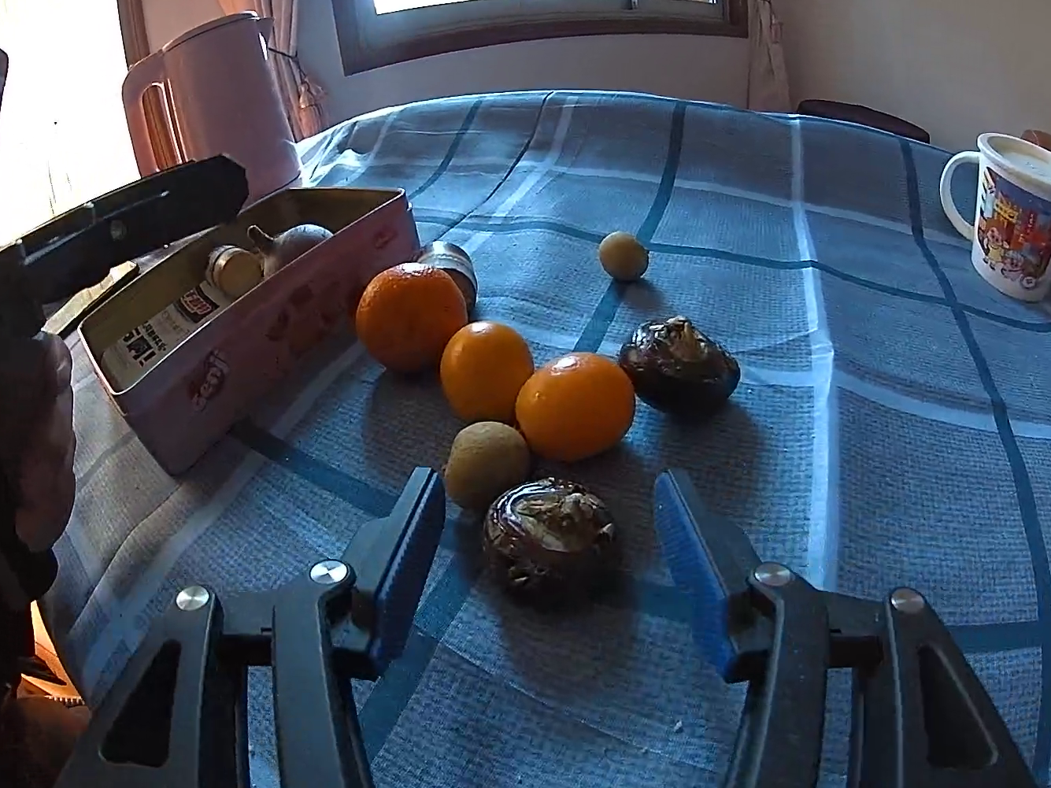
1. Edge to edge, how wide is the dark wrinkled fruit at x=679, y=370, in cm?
Looks like 4.1 centimetres.
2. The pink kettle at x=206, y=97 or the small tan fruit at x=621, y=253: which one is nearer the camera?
The small tan fruit, it seems.
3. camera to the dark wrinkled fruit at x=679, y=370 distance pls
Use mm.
Around 157 millimetres.
